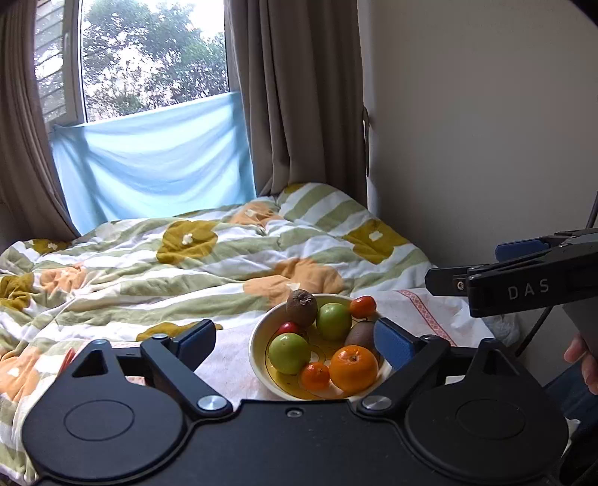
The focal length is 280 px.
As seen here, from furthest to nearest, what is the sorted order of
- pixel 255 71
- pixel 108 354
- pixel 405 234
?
pixel 405 234, pixel 255 71, pixel 108 354

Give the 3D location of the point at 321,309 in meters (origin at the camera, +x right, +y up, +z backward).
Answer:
(0.038, -0.071, -0.394)

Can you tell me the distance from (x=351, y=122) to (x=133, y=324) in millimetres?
1326

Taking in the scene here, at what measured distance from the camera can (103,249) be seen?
1045mm

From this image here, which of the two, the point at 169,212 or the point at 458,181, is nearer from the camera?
the point at 458,181

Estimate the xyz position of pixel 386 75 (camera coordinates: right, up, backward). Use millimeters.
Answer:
(425, 853, -1034)

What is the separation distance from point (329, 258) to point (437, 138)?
24.73 inches

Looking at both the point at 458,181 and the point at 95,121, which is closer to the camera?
the point at 458,181

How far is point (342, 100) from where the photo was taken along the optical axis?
124.7cm

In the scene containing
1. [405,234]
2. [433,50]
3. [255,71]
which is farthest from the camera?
[405,234]

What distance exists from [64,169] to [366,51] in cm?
175.5

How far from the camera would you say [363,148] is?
4.440ft

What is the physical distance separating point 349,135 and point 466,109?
721 mm

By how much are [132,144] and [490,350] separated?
63.74 inches

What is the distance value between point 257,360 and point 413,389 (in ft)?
1.000

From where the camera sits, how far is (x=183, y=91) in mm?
1203

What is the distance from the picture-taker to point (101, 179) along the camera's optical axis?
124.6 cm

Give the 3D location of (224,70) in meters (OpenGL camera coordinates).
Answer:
(-0.379, 1.011, -1.210)

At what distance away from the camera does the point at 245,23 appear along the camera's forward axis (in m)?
0.907

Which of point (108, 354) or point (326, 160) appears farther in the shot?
point (326, 160)

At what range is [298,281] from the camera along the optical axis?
80.9 cm

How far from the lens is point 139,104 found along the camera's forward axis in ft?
3.801

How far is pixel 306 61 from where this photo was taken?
1031 millimetres
